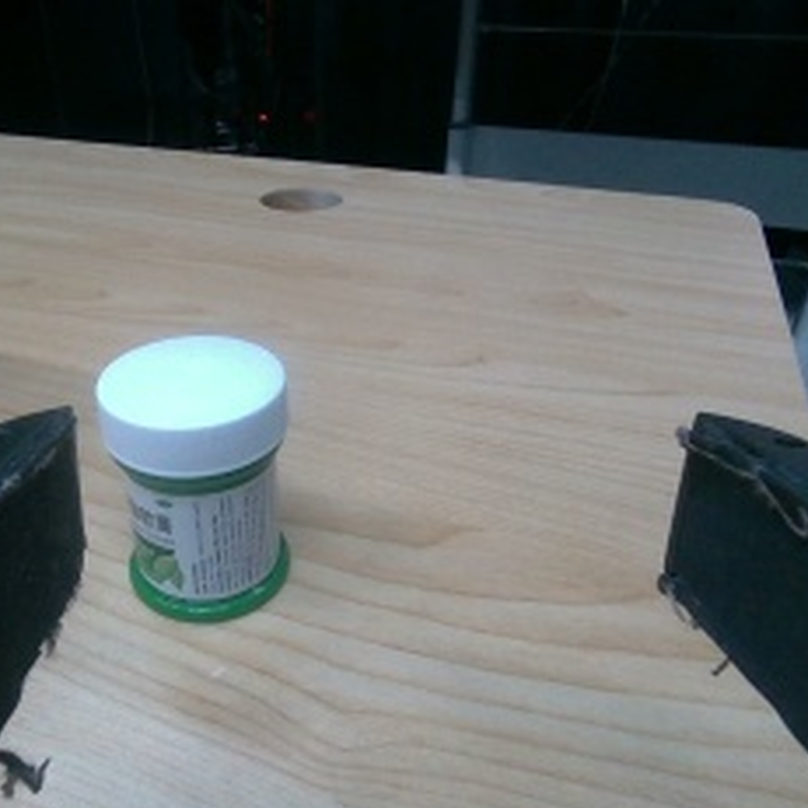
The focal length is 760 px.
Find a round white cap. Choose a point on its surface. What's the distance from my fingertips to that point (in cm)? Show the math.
Where the fingertips would meet: pixel (359, 463), depth ≈ 11.2 cm
Round white cap: pixel (190, 393), depth ≈ 15.7 cm
Forward = object depth − fingertip depth = 15.7 − 11.2 = 4.5 cm
Right of the fingertips ≈ -3.1 cm
Down from the fingertips ≈ -1.2 cm
Distance = √(forward² + right² + down²) = √(4.5² + (-3.1)² + (-1.2)²) = 5.6 cm
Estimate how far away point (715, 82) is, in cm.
156.7
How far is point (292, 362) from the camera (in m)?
0.283
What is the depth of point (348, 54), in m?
1.655
